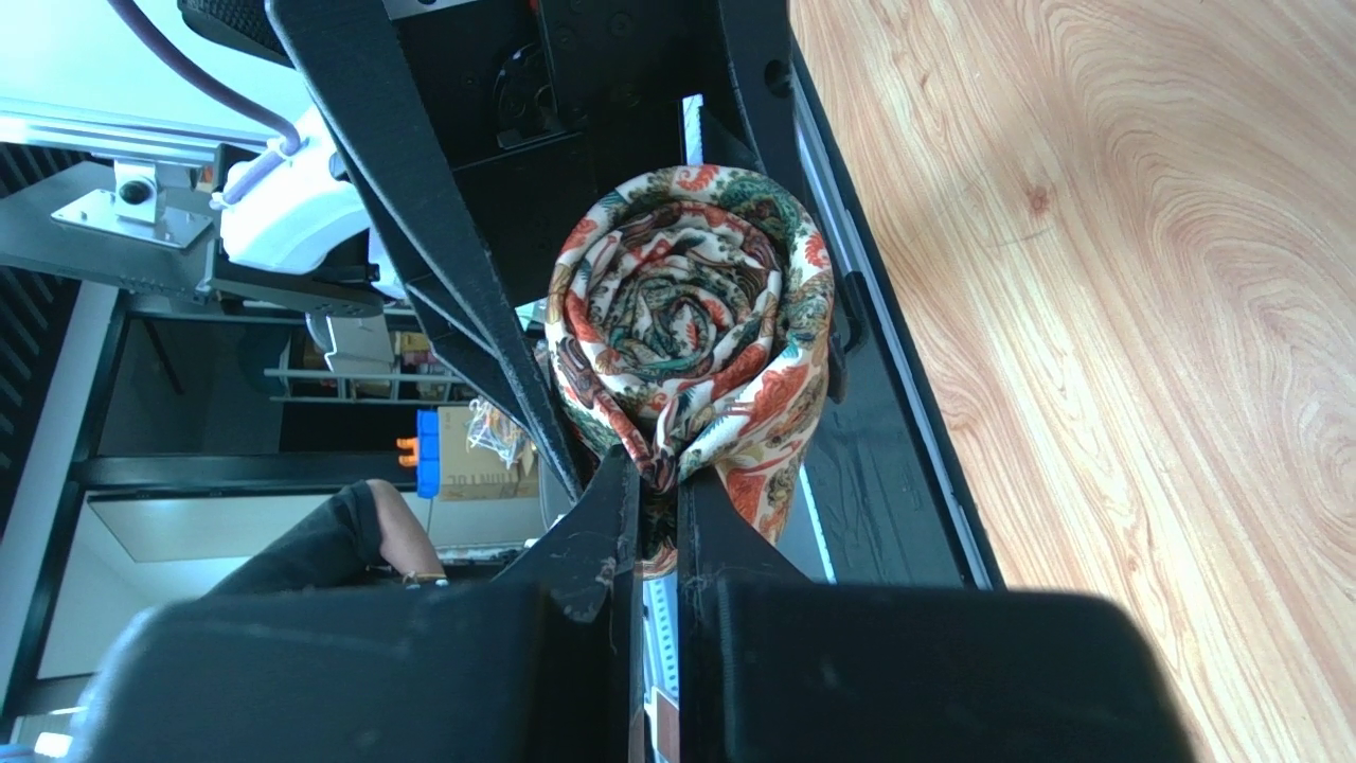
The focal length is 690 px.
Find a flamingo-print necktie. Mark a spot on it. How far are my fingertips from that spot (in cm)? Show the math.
Where the fingertips would meet: pixel (666, 458), depth ~ 14.9 cm
Flamingo-print necktie: pixel (690, 298), depth ~ 14.1 cm
Ahead = object depth - fingertip depth = 14.1 - 14.9 = -0.8 cm
Right of the fingertips ~ 0.5 cm
Down from the fingertips ~ -3.4 cm
Distance = sqrt(ahead**2 + right**2 + down**2) = sqrt((-0.8)**2 + 0.5**2 + (-3.4)**2) = 3.5 cm
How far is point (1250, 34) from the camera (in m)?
0.270
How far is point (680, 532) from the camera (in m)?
0.094
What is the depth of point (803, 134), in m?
0.577
